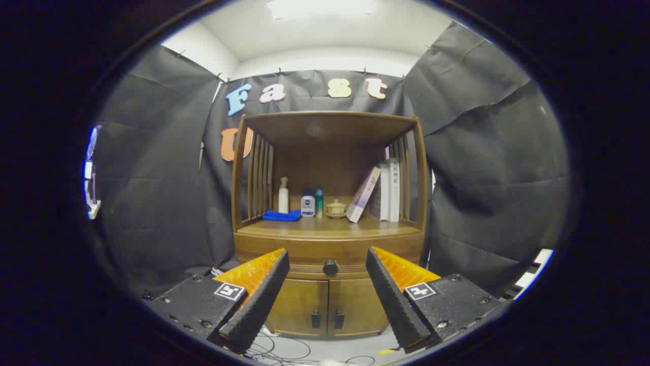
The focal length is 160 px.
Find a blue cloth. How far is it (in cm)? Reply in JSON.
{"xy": [271, 215], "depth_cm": 63.7}
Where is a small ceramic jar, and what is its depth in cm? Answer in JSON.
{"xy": [335, 212], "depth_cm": 73.4}
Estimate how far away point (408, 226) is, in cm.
52.1
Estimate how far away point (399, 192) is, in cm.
63.0
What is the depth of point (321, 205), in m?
0.784
